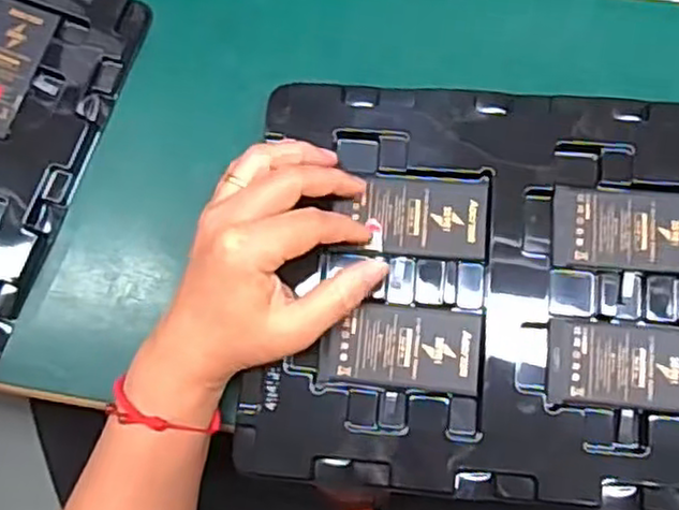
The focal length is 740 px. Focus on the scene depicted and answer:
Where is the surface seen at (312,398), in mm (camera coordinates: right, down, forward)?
(-14, 76, 398)

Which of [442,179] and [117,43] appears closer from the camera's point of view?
[442,179]

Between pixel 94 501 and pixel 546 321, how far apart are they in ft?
0.839

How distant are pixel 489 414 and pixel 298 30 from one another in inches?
10.32

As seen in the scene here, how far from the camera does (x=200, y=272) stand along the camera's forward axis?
374 millimetres

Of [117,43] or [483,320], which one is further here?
[117,43]

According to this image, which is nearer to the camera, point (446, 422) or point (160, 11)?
point (446, 422)

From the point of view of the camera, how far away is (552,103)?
41.6 cm

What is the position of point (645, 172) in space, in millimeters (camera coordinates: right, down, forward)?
(169, -46, 408)

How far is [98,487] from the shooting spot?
0.392 m

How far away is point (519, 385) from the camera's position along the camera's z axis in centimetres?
39.2

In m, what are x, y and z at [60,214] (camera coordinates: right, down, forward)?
(-0.171, -0.025, 0.460)

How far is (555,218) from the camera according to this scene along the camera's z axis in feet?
1.340

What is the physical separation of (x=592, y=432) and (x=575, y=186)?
13.2cm

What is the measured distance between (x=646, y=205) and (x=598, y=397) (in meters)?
0.108

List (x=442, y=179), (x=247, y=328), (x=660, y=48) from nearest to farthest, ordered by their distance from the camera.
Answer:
1. (x=247, y=328)
2. (x=442, y=179)
3. (x=660, y=48)

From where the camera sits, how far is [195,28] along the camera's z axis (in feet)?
1.549

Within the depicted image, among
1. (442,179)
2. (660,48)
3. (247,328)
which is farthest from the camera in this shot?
(660,48)

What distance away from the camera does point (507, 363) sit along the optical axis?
1.289 ft

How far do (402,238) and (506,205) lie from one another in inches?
2.35

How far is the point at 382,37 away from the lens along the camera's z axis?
473mm

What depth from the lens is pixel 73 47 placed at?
47.3cm

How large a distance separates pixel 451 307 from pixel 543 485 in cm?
10.3
